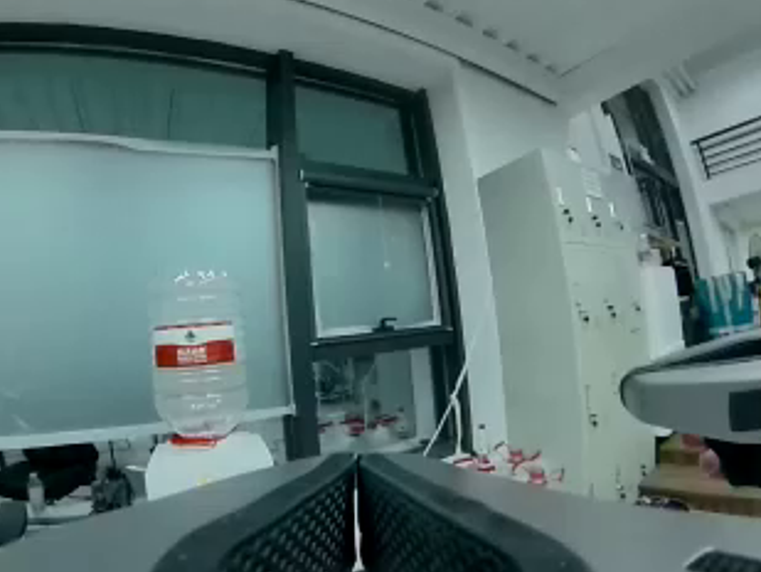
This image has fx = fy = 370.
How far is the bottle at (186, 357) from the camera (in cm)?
85.6
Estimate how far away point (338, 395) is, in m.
1.970
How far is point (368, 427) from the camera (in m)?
2.036
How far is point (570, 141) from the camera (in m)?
2.452
